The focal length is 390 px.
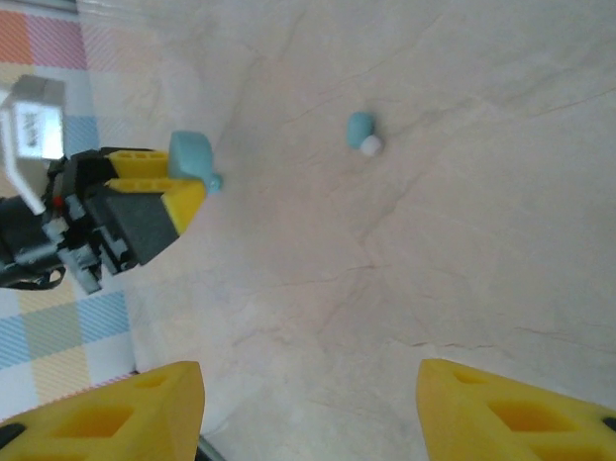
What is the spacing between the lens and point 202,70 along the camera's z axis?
0.373 metres

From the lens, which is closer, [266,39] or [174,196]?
[174,196]

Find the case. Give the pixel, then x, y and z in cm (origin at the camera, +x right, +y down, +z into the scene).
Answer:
[191, 153], at (-8.2, -5.4, 27.4)

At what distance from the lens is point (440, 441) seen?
0.078 m

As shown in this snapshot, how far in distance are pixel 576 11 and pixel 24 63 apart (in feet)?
2.727

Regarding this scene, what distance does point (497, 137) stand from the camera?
178 mm

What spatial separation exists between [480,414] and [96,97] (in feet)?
2.531

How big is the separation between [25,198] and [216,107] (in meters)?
0.184

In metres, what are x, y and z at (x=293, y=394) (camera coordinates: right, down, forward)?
(-0.013, 0.144, 0.340)

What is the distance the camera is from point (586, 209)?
156mm

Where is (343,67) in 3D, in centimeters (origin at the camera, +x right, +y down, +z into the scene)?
(2.2, -10.1, 24.1)

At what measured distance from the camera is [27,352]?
68.4 cm

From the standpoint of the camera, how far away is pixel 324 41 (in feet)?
0.817

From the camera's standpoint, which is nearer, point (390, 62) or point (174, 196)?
point (390, 62)

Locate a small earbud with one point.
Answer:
(216, 181)

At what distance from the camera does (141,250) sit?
267 millimetres

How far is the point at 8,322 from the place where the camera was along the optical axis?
666 millimetres

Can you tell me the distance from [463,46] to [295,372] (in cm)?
27.0

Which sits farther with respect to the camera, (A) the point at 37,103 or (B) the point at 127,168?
(B) the point at 127,168
